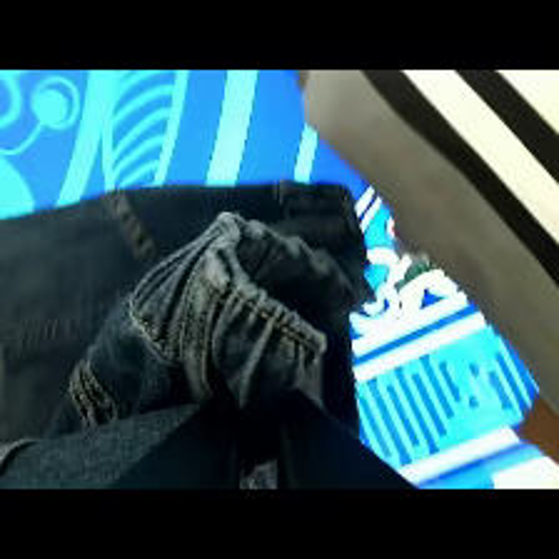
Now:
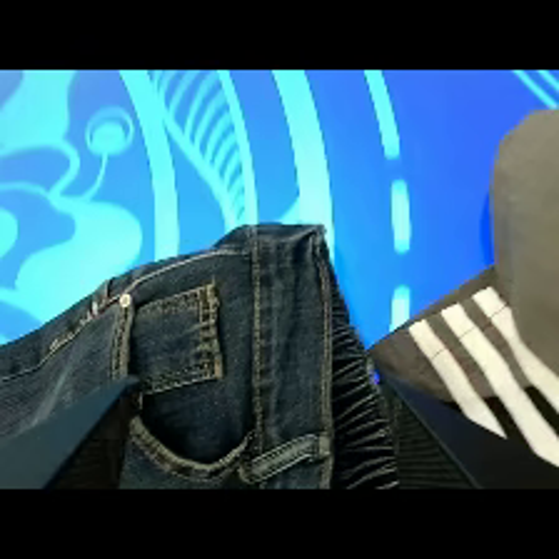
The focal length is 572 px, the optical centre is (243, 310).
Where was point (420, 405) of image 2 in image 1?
on the gripper
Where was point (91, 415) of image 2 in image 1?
on the gripper
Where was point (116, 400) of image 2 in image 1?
on the gripper
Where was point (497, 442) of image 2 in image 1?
on the gripper
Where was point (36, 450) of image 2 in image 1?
on the gripper
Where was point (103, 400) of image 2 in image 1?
on the gripper
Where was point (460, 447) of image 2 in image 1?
on the gripper
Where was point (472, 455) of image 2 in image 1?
on the gripper
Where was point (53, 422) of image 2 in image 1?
on the gripper
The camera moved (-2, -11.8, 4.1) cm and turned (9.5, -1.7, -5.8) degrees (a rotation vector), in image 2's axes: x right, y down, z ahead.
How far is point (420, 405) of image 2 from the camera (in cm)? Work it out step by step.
In image 1: it moves with the camera, so can't triangulate
Depth ≈ 14.5 cm
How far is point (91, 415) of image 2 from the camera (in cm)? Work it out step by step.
In image 1: it moves with the camera, so can't triangulate
Depth ≈ 13.5 cm
